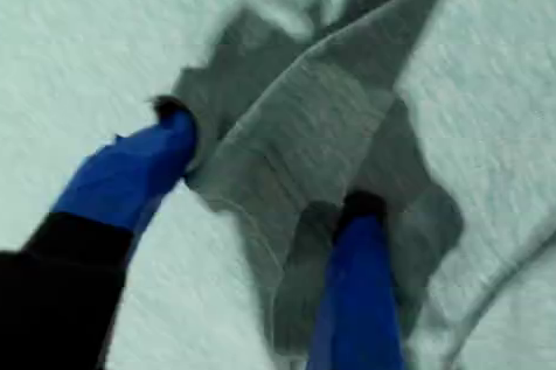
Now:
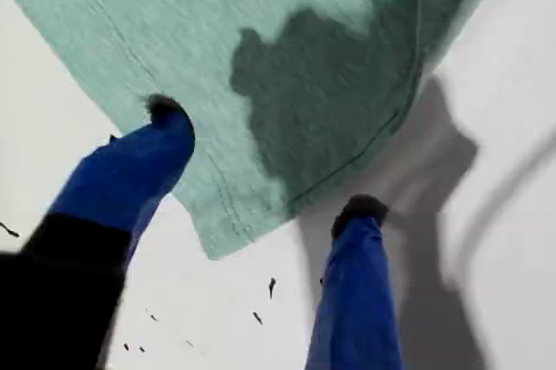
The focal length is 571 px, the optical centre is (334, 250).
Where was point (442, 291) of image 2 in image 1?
out of view
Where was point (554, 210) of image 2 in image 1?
out of view
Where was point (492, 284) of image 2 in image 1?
out of view
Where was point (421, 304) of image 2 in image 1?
out of view
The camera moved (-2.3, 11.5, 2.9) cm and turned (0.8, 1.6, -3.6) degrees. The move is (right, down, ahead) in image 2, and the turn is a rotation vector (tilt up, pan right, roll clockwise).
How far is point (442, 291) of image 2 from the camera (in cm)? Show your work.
Same point in image 1: out of view, so can't triangulate
Depth by eye: about 17.8 cm
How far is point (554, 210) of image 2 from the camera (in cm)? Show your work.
Same point in image 1: out of view, so can't triangulate
Depth by eye: about 15.6 cm
